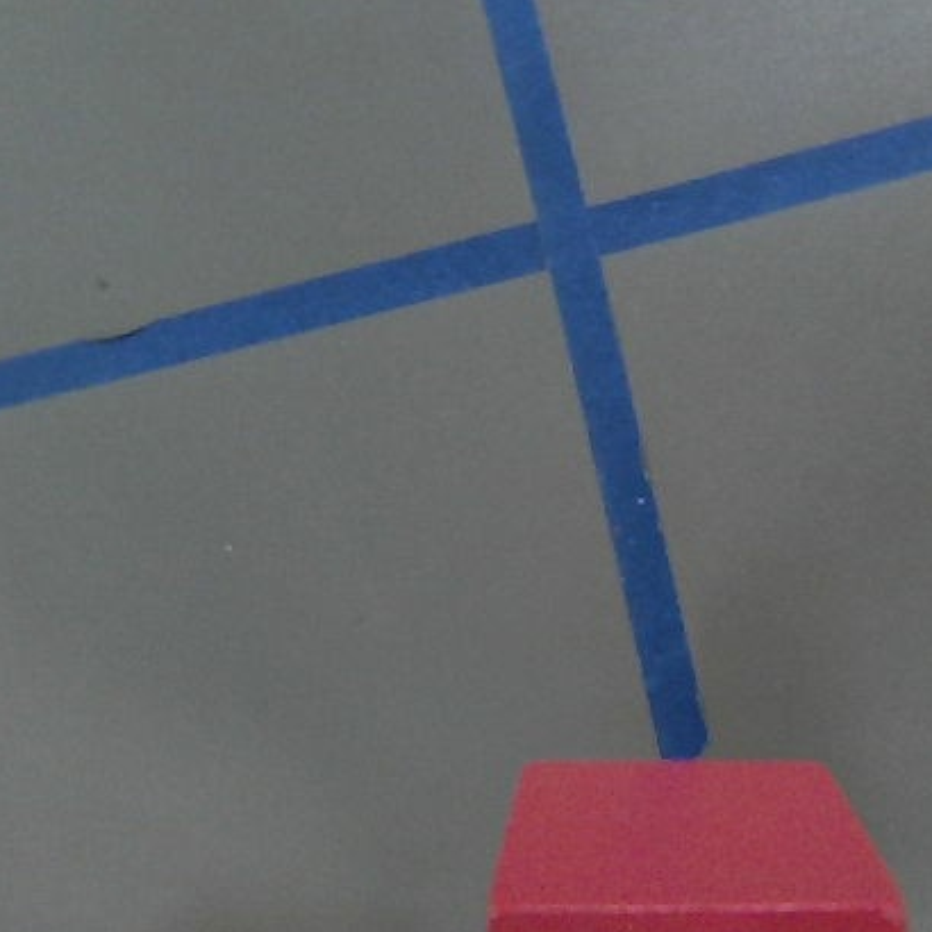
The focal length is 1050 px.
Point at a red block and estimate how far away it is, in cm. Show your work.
Pixel: (644, 869)
Edges: (498, 869), (887, 869)
Size in pixels = 887 - 498 = 389 px
Physical size ~ 5.0 cm
Distance = focal length * physical size / size in pixels = 1050 * 5.0 / 389 = 13.5 cm
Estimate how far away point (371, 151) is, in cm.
21.4
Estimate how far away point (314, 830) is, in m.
0.212
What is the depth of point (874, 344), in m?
0.200
